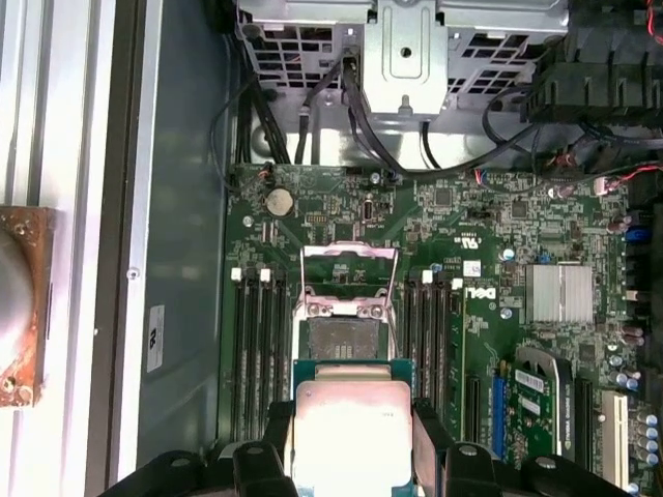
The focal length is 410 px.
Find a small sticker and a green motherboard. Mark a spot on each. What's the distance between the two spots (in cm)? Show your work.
Small sticker: pixel (155, 330), depth ≈ 19.4 cm
Green motherboard: pixel (487, 258), depth ≈ 30.8 cm
Difference across the image ≈ 20.3 cm
Depth difference = 30.8 - 19.4 = 11.4 cm
Straight-line distance = √(difference across the image² + depth difference²) = √(20.3² + 11.4²) = 23.3 cm
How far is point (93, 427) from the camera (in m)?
0.153
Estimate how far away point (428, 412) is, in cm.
14.2
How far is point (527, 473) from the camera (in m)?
0.103
